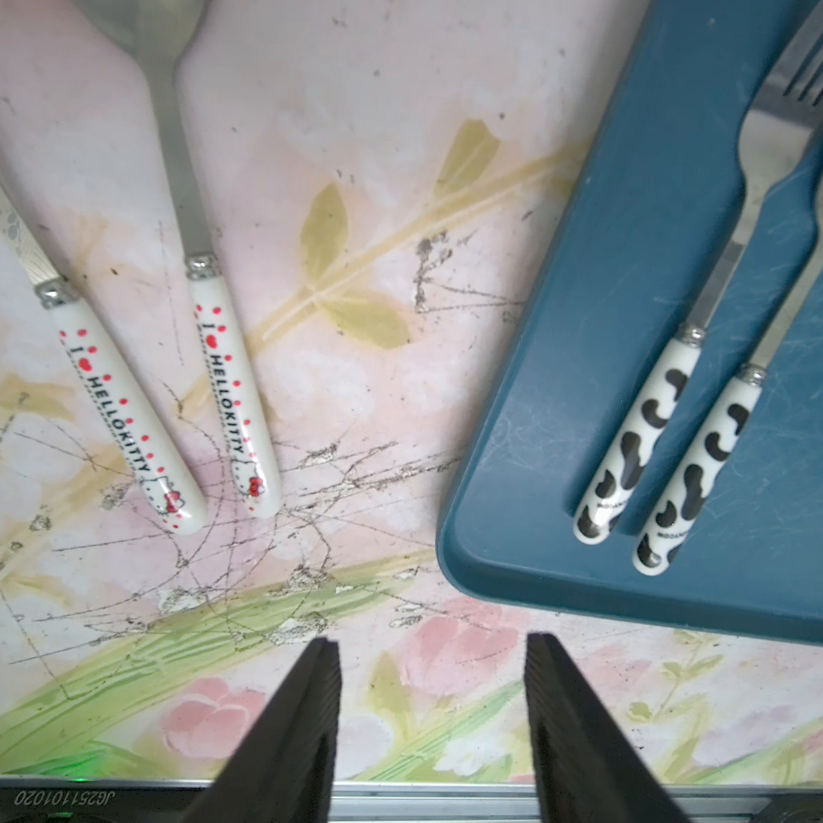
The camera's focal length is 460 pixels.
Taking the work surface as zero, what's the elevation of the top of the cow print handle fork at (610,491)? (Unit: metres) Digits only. 0.019
